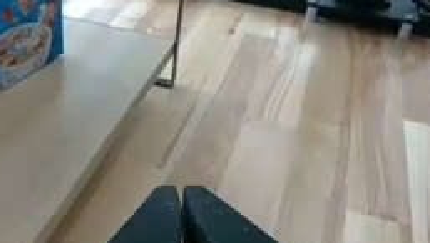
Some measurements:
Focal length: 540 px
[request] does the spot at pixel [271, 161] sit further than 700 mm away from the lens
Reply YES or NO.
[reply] NO
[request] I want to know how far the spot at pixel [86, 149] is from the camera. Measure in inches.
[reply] 13.5 in
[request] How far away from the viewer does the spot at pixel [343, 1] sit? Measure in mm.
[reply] 684 mm
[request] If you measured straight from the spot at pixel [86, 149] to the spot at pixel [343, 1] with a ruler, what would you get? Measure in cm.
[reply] 44.6 cm
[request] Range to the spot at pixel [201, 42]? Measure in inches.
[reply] 23.6 in
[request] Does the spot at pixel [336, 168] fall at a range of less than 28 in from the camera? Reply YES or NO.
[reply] YES
